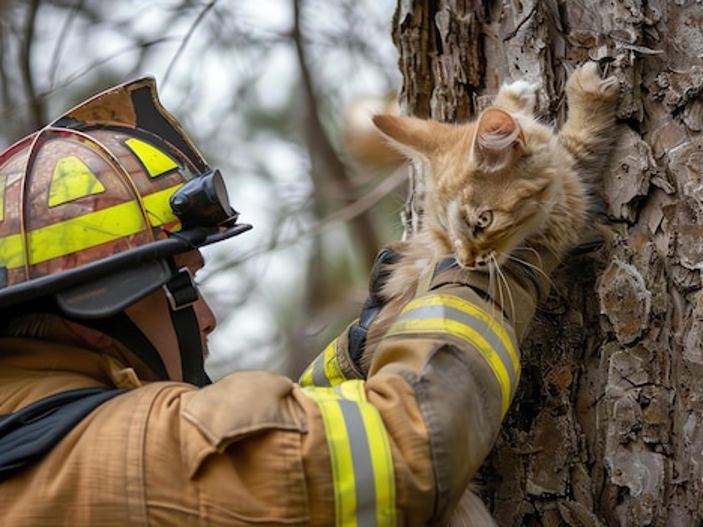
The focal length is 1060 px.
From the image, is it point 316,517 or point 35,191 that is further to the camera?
point 35,191

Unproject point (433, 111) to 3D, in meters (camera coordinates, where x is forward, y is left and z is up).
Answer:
(2.82, -0.22, 0.40)

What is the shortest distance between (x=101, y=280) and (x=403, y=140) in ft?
2.79

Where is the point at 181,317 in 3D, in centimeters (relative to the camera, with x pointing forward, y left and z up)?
(221, 36, -11)

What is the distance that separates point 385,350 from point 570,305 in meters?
0.56

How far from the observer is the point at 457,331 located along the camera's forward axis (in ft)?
6.55

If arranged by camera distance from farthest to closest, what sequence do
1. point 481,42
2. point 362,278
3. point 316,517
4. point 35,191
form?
point 362,278
point 481,42
point 35,191
point 316,517

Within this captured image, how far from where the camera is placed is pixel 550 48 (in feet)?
8.14

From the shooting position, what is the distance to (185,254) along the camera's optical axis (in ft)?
7.44

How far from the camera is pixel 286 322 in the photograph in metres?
6.56

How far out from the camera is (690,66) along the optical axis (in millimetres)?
2256

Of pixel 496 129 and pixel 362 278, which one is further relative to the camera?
pixel 362 278

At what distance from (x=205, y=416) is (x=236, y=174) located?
4.84m

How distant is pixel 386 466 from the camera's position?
1763mm

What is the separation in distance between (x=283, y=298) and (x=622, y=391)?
16.3 feet

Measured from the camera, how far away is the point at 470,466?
1.87 metres

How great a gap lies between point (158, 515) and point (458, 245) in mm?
897

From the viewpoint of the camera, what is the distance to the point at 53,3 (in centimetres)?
598

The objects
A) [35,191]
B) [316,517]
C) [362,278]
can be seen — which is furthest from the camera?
[362,278]

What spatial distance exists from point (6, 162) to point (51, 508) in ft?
2.55

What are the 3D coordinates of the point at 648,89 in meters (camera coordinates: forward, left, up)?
(2.31, -0.64, 0.38)

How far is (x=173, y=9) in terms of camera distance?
4.28 m
